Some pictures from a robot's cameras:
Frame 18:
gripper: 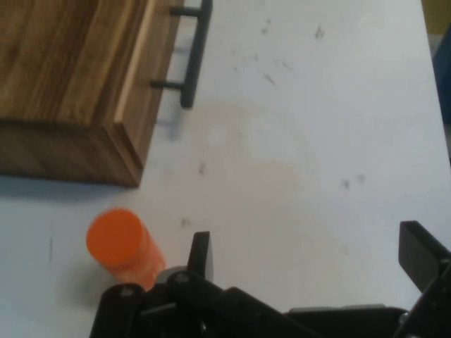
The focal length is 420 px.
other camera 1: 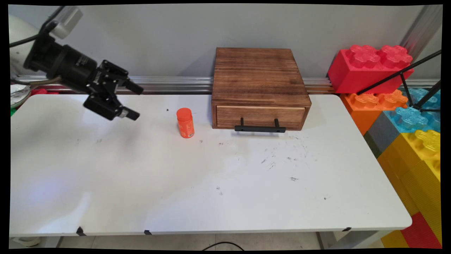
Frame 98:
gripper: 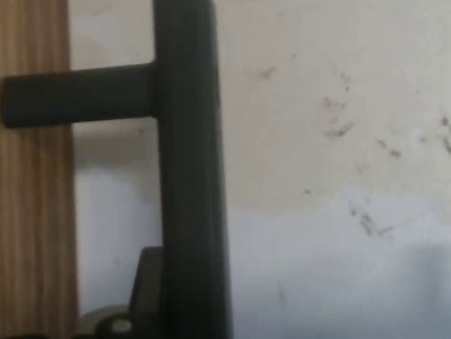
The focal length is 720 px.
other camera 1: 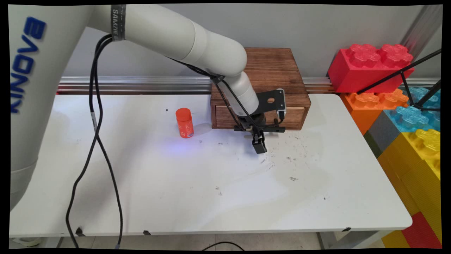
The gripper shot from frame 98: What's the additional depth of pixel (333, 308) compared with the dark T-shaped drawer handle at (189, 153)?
60 mm, approximately.

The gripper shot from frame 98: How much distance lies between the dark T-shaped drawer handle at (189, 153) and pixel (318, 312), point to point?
Roughly 87 mm in a straight line.

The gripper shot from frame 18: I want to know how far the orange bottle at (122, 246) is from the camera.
Around 395 mm.

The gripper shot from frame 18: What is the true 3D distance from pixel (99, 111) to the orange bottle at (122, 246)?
Approximately 138 mm.

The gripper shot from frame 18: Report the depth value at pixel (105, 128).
Somewhere near 423 mm.

